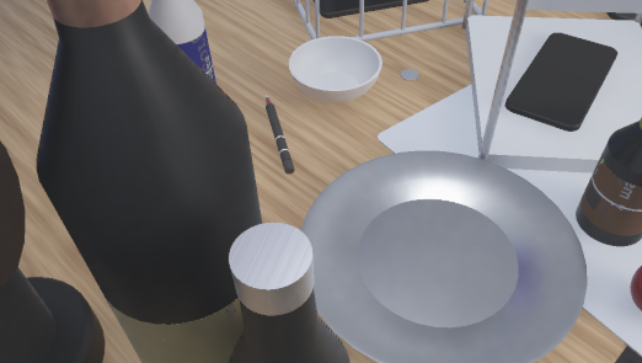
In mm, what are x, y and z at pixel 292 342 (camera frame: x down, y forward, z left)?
(63, 224, 11)

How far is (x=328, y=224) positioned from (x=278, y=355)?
27.1 centimetres

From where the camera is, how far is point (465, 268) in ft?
1.546

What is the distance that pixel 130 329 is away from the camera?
0.289 m

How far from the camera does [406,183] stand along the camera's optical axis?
1.747ft

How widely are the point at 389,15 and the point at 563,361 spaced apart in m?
0.491

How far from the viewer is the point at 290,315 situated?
0.696 feet

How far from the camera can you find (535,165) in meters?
0.550

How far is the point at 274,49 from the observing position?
2.325 feet

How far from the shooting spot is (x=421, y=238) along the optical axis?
1.624 feet

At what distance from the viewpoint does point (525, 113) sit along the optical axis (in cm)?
57.7

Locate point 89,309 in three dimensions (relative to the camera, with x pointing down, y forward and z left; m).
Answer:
(0.094, 0.424, 0.171)
